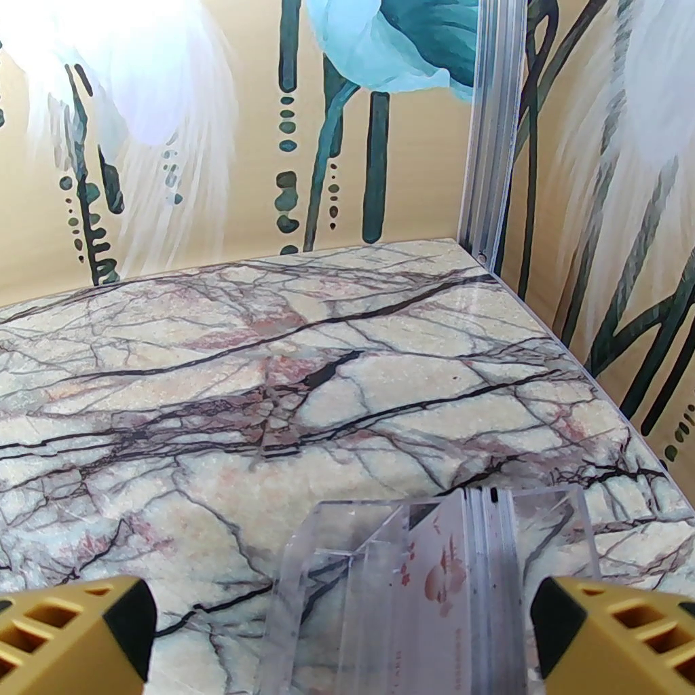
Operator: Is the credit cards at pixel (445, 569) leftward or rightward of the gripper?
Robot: Right
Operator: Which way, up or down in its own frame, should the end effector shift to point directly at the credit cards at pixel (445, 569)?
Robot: Down
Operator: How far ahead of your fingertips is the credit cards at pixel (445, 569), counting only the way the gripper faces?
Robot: 2.6 centimeters
